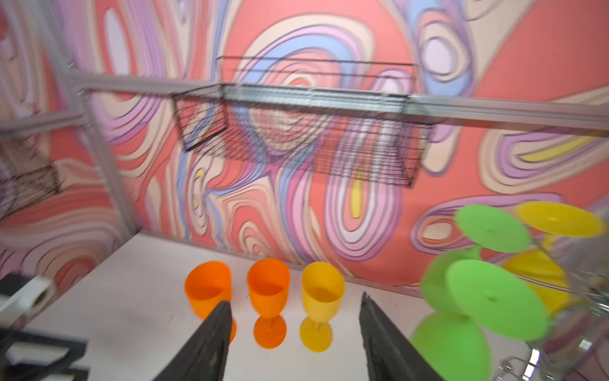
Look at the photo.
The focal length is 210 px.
Report the depth value at point column 487, row 188. Reply in plain English. I'd estimate 17.7 inches.
Distance of point column 365, row 218 from the lens? Reply in plain English. Approximately 21.8 inches.
10 inches: is point column 101, row 135 farther than that from the camera? Reply YES or NO. YES
